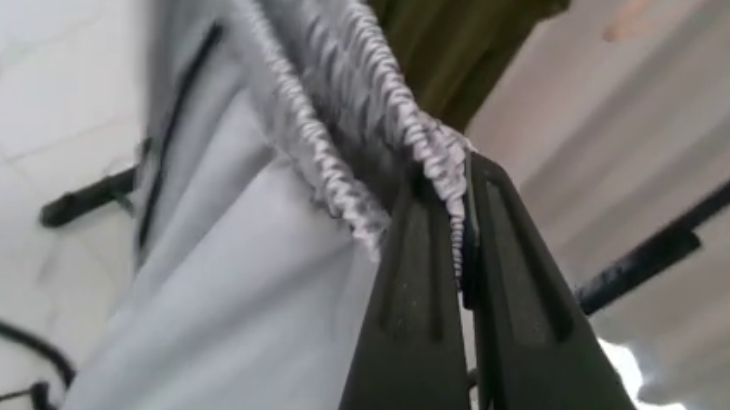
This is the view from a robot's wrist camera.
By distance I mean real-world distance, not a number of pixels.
Operator: The spot at pixel (670,159) and the spot at pixel (632,211): distance?
Robot: 6.1 inches
Operator: From where this photo was taken, how far away is the spot at pixel (18,123)?
Robot: 45.0 inches
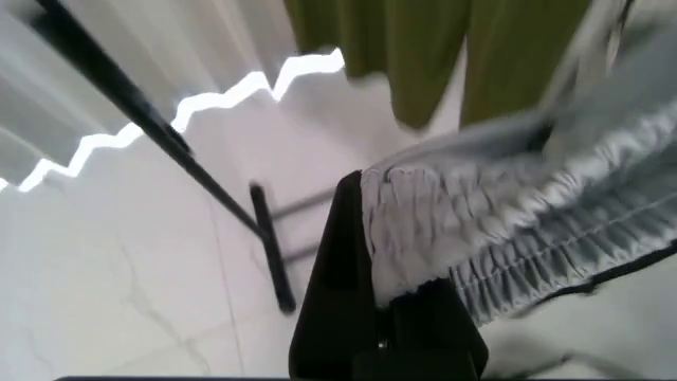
Operator: The spot at pixel (176,47) and the spot at pixel (248,143): distance?
Robot: 14.0 inches
Operator: From where this photo was taken, how far away is the spot at pixel (176,47)?
Robot: 40.6 inches
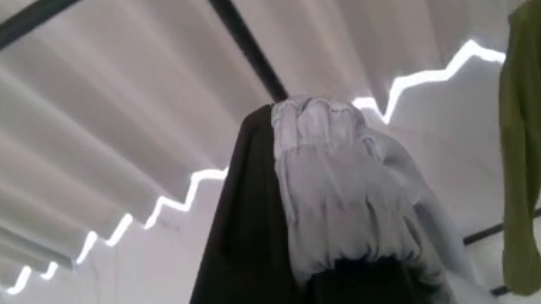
Operator: The spot at pixel (132,65) and the spot at pixel (464,7): distance?
Robot: 37.3 inches
Operator: From where this photo was taken, how far away is the spot at pixel (205,137)?
Robot: 58.3 inches
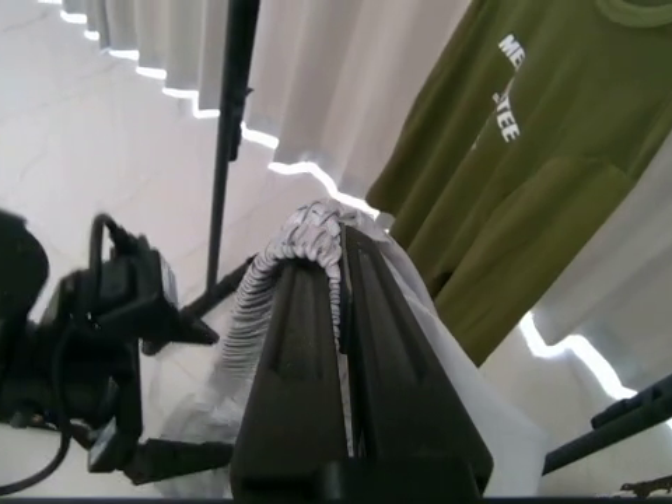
Operator: The spot at pixel (107,182) and the spot at pixel (10,447): distance?
Robot: 29.3 inches
Operator: From where this photo was taken, how far away is the spot at pixel (636,273)?
Robot: 43.2 inches
